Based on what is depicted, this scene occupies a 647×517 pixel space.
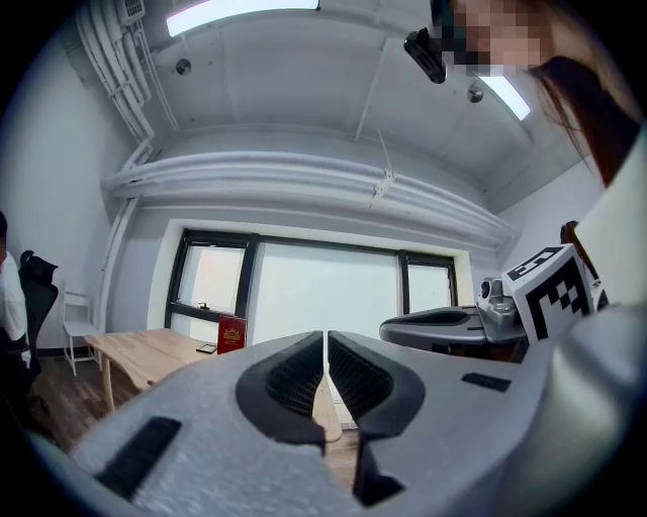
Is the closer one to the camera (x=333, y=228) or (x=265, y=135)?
(x=333, y=228)

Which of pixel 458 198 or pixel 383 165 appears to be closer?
pixel 458 198

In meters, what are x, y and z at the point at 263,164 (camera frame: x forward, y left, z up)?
(0.885, 0.397, 0.622)

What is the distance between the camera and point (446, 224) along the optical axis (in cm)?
143.0

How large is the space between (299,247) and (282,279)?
377 millimetres

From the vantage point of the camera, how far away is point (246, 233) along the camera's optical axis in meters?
1.532

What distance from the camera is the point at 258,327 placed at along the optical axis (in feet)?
4.427

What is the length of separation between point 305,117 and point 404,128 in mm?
1288

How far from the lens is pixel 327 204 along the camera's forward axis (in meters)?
1.375

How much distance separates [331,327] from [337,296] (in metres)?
0.320

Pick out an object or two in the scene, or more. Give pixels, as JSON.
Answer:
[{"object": "table", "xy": [141, 353]}]

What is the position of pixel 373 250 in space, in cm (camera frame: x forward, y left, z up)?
(165.9, -56.6, 7.2)

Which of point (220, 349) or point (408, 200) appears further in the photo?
point (408, 200)

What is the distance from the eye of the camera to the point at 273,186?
1087mm

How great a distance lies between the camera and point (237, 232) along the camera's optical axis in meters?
1.520

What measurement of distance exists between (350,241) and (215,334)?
5.542 ft

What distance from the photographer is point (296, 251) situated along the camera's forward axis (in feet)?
5.255

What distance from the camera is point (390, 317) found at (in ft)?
4.968
